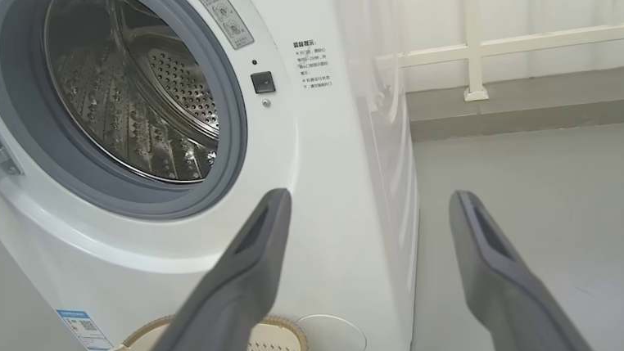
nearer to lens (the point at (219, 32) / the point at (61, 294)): The point at (219, 32).
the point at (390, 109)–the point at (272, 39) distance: 0.236 meters.
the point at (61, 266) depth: 0.641 meters.
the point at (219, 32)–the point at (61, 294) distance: 0.533 meters.
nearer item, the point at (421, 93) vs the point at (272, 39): The point at (272, 39).
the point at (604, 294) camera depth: 0.600 meters.
